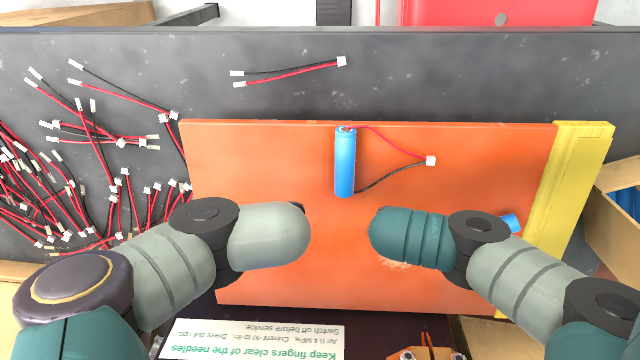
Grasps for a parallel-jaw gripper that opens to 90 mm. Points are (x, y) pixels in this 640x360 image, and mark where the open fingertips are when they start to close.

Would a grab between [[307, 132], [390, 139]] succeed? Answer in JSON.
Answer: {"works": true}

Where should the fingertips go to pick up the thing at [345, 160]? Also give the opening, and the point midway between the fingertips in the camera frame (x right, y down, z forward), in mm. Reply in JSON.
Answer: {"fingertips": [[318, 158], [371, 160]], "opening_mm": 37, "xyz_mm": [18, -14, 258]}

